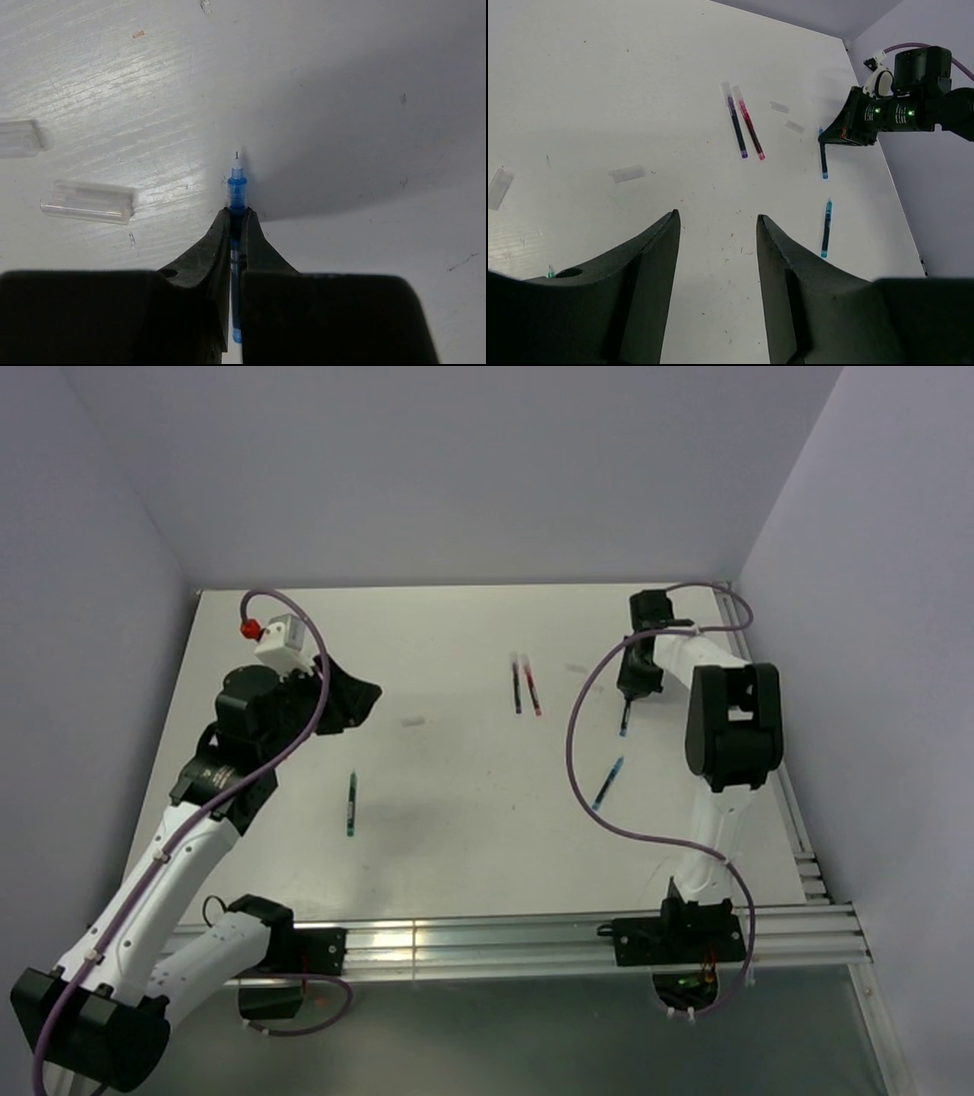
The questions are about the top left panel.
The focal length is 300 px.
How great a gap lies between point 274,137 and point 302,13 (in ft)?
0.160

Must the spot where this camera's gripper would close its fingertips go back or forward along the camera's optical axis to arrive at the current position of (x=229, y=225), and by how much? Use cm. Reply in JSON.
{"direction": "back", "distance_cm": 2.7}

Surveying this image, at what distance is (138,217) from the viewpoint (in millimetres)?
153

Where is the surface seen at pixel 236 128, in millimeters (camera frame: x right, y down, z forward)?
(-5, -23, 131)

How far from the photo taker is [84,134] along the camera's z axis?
0.133m

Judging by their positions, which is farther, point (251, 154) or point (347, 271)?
point (347, 271)

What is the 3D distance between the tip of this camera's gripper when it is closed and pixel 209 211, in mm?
15

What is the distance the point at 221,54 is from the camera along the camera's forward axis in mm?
117

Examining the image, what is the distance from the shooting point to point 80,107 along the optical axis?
0.420ft

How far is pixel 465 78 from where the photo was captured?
0.119 meters

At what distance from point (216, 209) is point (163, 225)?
0.099 feet

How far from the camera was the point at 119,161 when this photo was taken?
13.9 centimetres

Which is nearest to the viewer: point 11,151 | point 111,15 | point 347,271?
point 111,15

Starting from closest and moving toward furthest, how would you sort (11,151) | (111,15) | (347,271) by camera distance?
(111,15), (11,151), (347,271)

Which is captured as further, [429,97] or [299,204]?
[299,204]

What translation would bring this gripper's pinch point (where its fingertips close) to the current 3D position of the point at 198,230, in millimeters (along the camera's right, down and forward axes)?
(-21, 7, 6)

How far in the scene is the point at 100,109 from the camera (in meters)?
0.128

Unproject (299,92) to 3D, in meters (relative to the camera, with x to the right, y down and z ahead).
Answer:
(0.021, -0.036, 0.123)

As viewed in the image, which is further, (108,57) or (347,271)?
(347,271)

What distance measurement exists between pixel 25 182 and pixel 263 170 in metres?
0.117

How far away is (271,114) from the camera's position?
0.128 meters

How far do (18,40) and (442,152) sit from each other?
0.184 metres

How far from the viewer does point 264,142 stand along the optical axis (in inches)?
5.25

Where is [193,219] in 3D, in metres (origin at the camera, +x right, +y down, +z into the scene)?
(-0.028, 0.020, 0.152)

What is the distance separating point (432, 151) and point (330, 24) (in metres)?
0.073

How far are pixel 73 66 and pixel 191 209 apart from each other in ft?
0.262

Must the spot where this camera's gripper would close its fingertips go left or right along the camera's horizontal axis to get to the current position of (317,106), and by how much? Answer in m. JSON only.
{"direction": "right", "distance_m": 0.034}
